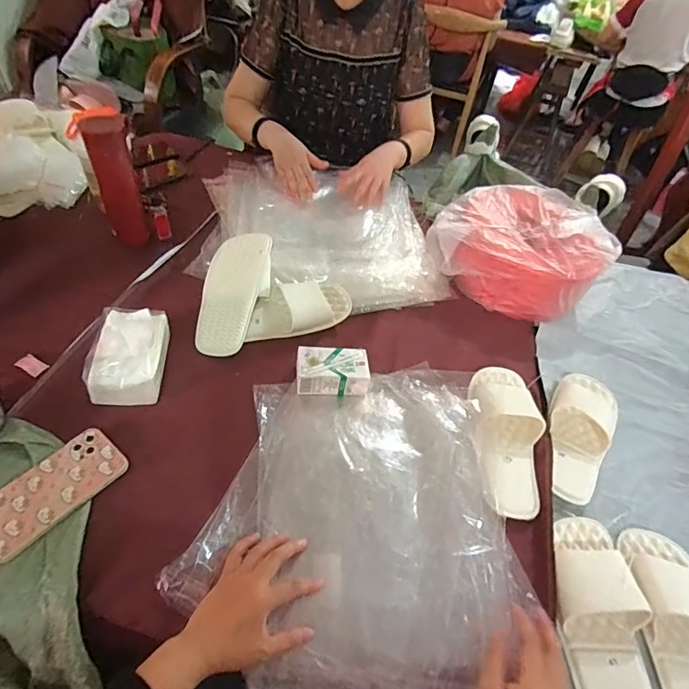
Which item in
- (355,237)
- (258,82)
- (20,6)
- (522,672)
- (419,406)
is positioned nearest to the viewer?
(522,672)

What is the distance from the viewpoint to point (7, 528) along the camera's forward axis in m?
0.481

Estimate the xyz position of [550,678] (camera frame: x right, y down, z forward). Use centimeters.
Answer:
(19.0, 30.8, 39.8)

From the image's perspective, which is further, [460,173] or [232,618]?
[460,173]

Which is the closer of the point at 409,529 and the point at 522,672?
the point at 522,672

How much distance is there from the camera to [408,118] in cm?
108.0

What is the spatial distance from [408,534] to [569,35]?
248.6 cm

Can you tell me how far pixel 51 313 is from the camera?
2.367 ft

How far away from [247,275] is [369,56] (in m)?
0.622

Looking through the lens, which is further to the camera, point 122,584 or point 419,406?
point 419,406

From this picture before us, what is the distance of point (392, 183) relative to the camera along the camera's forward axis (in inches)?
40.37

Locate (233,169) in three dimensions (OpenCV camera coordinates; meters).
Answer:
(-0.250, -0.391, 0.986)

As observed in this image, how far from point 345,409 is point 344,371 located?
0.185 feet

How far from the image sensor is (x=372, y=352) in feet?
2.407

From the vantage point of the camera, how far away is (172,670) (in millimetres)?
400

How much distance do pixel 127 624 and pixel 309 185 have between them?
2.730ft

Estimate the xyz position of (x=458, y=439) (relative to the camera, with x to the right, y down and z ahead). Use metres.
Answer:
(0.160, 0.135, 0.614)

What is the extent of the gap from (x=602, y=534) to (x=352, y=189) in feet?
2.515

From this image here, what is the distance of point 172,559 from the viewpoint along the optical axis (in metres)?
0.489

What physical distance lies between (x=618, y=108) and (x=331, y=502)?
2236mm

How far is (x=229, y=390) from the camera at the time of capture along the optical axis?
2.094 feet

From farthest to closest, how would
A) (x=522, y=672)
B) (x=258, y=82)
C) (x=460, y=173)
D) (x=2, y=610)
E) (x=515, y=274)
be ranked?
1. (x=460, y=173)
2. (x=258, y=82)
3. (x=515, y=274)
4. (x=2, y=610)
5. (x=522, y=672)

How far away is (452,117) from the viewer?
2440 mm
